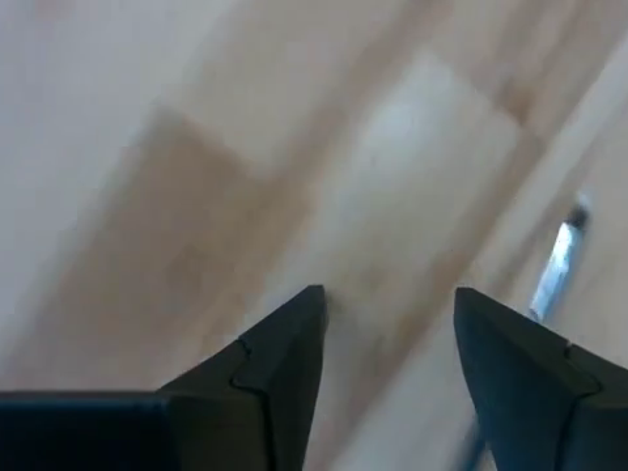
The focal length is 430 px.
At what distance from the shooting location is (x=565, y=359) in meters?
0.064

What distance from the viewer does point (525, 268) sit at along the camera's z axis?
11.3 centimetres

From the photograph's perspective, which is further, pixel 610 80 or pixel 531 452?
pixel 610 80

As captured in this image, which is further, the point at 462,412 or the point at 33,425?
the point at 462,412

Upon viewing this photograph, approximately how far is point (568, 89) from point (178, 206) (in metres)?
0.108

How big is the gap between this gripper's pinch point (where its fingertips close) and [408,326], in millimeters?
9

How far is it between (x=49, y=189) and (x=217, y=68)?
1.95 inches

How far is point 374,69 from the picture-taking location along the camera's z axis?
0.108 metres

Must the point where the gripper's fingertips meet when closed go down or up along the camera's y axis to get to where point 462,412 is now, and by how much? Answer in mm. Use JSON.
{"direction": "down", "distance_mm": 30}

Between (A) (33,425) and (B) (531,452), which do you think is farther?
(B) (531,452)

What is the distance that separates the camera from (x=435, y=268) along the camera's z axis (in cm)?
11.2

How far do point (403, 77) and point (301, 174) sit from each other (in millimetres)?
37

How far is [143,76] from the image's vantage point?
106mm

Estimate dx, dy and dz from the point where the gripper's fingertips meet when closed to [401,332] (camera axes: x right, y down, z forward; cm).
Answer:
(0.4, 0.6, 0.4)

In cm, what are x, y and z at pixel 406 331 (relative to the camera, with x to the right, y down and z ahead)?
(2.5, 2.6, 11.3)

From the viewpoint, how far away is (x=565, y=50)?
0.109m

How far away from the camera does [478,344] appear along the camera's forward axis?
8.4 cm

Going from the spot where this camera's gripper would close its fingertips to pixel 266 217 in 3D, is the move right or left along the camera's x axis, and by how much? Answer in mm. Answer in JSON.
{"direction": "left", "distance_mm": 32}

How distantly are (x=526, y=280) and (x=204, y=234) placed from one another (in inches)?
3.44

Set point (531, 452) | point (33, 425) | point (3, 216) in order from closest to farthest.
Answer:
point (33, 425) < point (531, 452) < point (3, 216)

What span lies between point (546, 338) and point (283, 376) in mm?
46

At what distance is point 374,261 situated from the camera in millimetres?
111

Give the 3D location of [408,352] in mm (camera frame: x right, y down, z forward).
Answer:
(26, 32, 113)

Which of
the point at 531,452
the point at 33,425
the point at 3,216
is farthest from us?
the point at 3,216

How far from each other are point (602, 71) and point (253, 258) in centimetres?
10.8

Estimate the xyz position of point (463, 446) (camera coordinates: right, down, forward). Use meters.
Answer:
(0.042, 0.060, 0.115)

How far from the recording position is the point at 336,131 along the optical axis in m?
0.108
